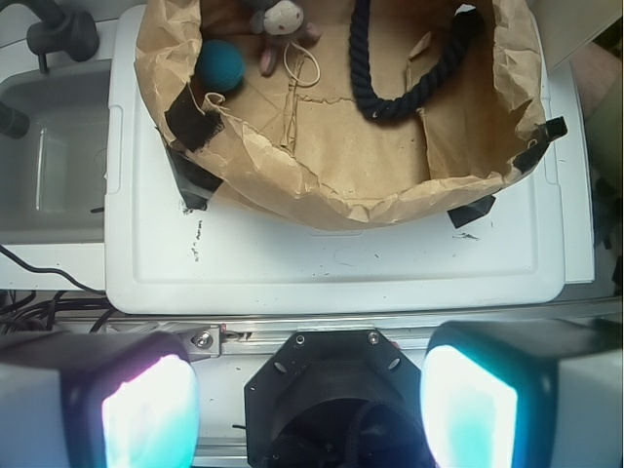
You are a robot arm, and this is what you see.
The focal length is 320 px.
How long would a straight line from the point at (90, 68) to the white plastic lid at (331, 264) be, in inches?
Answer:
12.4
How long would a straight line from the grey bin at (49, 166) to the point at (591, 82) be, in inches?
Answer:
22.3
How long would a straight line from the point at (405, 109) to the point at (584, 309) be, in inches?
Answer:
9.8
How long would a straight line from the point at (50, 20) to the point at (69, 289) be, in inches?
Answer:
10.2
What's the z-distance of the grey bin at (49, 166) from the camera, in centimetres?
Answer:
31.7
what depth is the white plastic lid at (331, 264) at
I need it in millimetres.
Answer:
277
